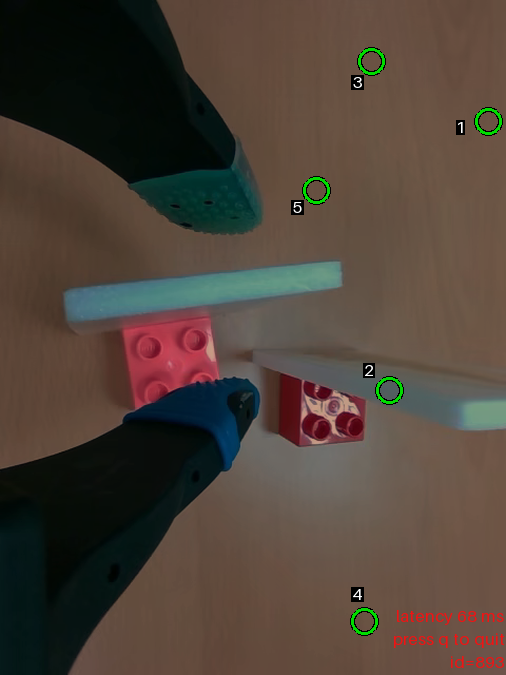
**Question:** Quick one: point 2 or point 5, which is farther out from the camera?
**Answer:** Point 5.

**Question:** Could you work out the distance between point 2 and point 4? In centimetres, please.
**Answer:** 17.2 cm.

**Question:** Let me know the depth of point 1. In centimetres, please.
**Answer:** 23.0 cm.

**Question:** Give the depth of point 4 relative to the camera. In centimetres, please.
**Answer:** 20.4 cm.

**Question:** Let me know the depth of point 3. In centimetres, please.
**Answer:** 20.2 cm.

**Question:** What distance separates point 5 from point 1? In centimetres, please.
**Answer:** 12.3 cm.

